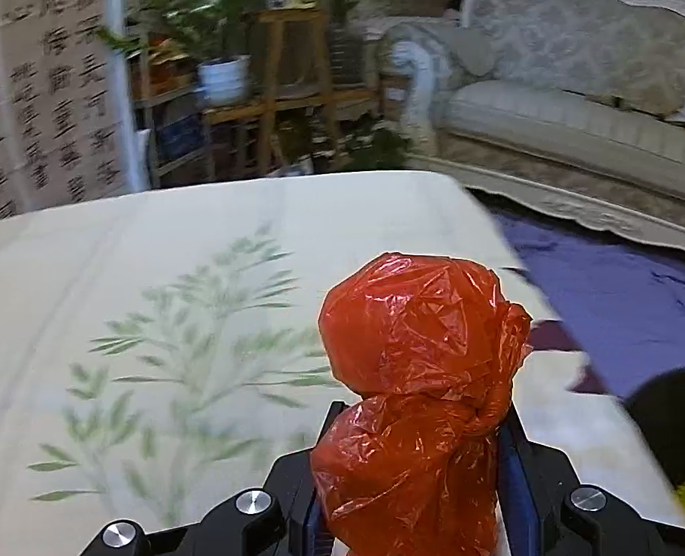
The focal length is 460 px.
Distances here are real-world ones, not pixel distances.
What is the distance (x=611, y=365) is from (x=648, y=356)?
0.447 ft

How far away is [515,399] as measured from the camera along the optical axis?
20.6 cm

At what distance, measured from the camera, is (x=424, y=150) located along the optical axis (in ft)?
5.693

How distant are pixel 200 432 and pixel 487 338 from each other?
157 millimetres

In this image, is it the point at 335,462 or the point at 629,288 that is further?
the point at 629,288

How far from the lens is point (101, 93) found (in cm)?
99.5

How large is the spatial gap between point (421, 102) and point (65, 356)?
5.413ft

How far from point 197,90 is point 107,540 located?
1.427m

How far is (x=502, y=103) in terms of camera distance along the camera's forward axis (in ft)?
4.924

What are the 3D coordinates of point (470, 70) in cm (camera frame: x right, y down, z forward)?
(49.1, -85.2, 169.2)

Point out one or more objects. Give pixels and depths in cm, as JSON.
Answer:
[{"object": "flowered tablecloth", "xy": [75, 337], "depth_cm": 25.9}, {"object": "crumpled red plastic bag", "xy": [420, 388], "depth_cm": 9.0}]

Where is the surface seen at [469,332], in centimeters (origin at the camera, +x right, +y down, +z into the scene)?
(2.7, 1.2, 9.4)

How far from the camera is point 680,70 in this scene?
1.499 meters

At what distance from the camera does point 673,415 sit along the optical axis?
0.303m

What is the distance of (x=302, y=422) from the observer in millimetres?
206

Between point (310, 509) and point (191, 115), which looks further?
point (191, 115)

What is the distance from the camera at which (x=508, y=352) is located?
0.317 ft

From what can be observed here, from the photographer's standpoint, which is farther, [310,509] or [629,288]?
[629,288]
